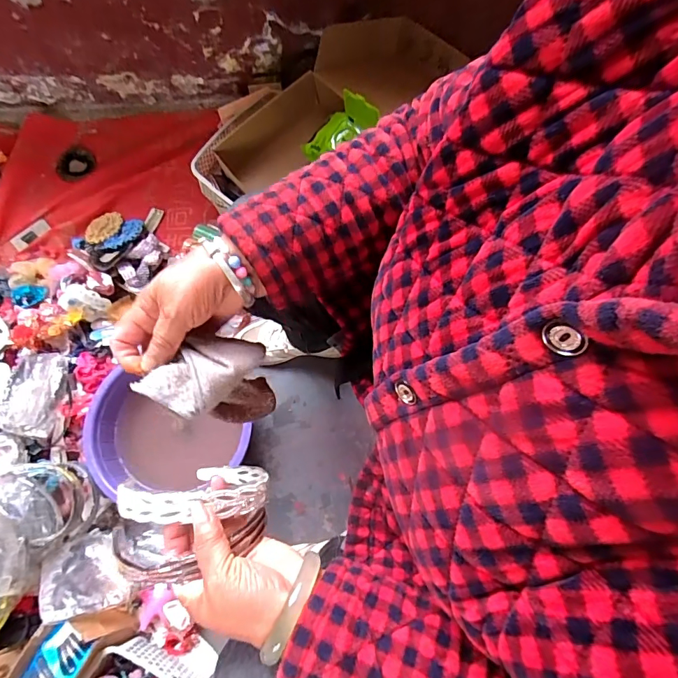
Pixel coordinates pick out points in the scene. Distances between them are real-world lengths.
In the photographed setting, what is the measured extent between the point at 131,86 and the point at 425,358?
122.6 cm

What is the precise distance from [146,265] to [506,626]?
93.1 cm

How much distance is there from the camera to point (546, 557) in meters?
0.182

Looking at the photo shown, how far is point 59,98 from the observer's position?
3.633 feet

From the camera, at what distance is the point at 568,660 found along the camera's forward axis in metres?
0.165

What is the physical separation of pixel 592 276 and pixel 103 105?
1.370 m

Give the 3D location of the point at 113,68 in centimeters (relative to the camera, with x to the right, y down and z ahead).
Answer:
(-55.9, -67.2, 103.3)

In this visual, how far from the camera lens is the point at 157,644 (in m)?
0.708

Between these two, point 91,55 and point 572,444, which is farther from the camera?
point 91,55

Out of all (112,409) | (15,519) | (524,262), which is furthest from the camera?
(112,409)

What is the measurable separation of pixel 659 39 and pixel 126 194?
1.100m

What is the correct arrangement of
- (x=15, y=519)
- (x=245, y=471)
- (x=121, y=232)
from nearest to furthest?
1. (x=245, y=471)
2. (x=15, y=519)
3. (x=121, y=232)

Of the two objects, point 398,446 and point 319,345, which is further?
point 319,345

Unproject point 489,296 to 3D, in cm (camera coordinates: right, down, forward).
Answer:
(7.4, -2.1, 20.6)

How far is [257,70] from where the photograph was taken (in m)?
1.048

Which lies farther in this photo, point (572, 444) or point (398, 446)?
point (398, 446)

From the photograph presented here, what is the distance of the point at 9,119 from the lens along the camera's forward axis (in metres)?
1.143

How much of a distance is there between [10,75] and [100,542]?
1149 mm

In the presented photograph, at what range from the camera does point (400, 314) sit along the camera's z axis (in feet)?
0.900

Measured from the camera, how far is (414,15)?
0.924 meters

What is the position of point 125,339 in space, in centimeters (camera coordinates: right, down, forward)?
(-17.3, 0.0, 33.7)

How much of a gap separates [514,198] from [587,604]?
181 millimetres

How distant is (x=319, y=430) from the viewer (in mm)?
838
